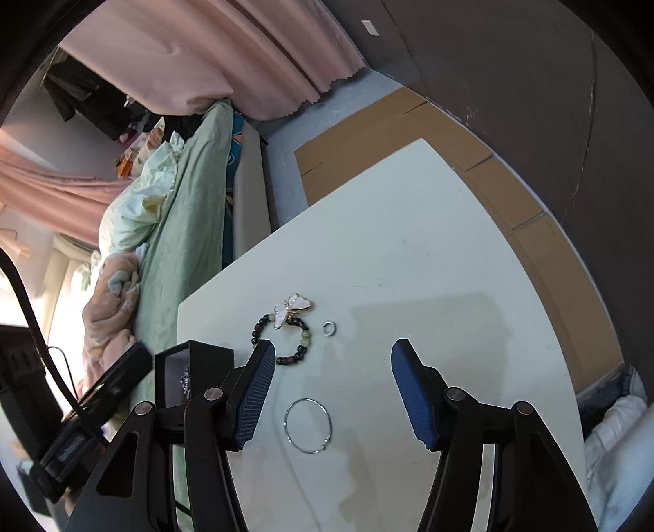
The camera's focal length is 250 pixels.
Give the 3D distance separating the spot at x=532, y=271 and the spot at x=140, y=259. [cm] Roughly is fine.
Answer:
108cm
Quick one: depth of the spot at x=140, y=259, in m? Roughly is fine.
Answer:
0.61m
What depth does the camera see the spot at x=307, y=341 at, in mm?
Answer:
213mm
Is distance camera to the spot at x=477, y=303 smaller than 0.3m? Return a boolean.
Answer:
true
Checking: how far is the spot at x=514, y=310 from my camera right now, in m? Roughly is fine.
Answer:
0.13m
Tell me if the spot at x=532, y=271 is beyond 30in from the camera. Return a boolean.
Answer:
false
